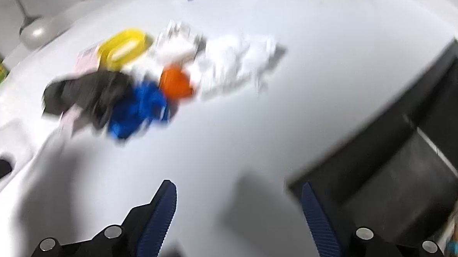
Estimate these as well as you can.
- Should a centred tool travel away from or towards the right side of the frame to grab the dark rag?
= away from
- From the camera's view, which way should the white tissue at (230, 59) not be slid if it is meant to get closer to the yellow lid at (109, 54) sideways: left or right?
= right
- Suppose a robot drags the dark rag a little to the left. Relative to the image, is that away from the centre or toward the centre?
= away from the centre
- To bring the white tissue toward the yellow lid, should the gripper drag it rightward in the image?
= no
